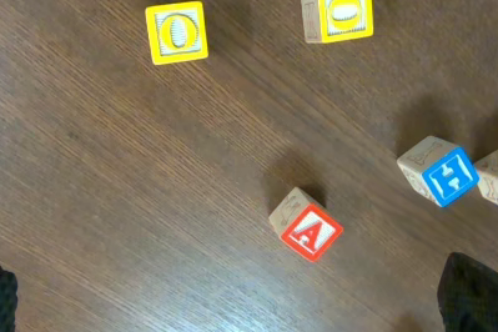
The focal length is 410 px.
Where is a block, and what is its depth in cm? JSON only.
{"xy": [337, 4], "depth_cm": 22.0}
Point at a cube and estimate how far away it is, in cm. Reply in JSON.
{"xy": [434, 165], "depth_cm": 25.0}
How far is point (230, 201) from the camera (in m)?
0.28
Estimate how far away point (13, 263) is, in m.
0.27
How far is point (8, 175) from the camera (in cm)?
25.6
